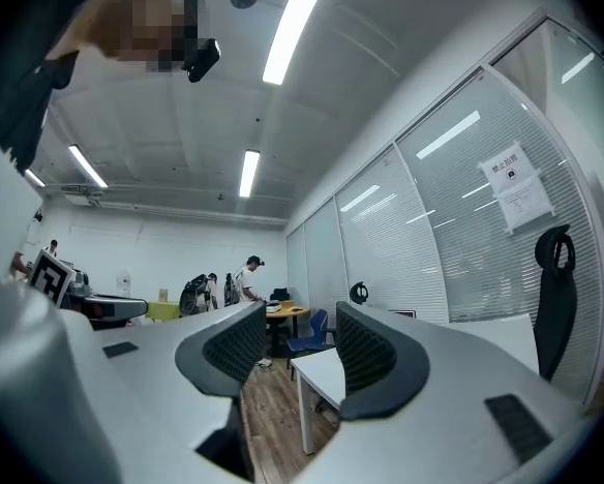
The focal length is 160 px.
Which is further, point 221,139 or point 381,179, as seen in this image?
point 221,139

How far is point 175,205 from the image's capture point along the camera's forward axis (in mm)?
3351

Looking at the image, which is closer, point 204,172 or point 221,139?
point 221,139

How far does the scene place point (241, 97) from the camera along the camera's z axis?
5.624ft

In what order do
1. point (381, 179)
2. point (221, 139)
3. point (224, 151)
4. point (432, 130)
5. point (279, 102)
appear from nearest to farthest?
point (432, 130), point (381, 179), point (279, 102), point (221, 139), point (224, 151)

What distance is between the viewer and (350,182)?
1.90 m

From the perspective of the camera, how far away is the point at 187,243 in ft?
10.96

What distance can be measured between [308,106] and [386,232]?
2190 millimetres

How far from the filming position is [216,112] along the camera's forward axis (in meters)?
1.86

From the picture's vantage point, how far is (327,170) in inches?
93.94

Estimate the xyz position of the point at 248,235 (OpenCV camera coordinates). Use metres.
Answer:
(-1.414, -0.167, 4.021)

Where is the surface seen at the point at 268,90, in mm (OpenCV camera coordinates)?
(-494, -2210, 1663)

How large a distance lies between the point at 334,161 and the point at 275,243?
2694mm

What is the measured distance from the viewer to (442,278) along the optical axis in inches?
35.81

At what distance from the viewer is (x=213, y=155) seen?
2.76m

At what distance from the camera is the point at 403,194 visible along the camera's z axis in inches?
47.84

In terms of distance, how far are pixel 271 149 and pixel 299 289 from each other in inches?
115.43

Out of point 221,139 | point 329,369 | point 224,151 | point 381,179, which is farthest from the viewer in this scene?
point 224,151

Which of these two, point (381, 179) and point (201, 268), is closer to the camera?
point (381, 179)

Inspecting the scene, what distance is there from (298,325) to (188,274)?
108.48 inches

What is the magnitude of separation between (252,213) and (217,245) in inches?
50.28

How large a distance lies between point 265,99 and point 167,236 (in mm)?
3734

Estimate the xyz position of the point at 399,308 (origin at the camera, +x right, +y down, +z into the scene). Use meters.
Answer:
(0.857, 0.603, 1.218)
